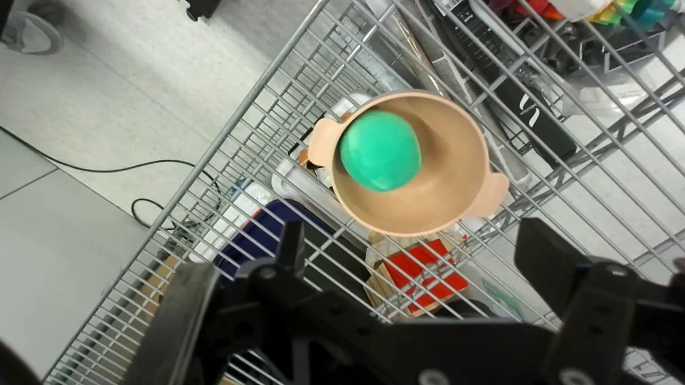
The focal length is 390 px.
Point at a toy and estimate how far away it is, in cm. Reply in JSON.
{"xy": [381, 151], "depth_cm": 26.9}
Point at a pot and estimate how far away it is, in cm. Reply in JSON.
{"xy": [449, 170], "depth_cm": 28.9}
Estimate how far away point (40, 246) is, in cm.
104.2
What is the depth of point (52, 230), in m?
1.093
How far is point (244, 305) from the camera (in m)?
0.110
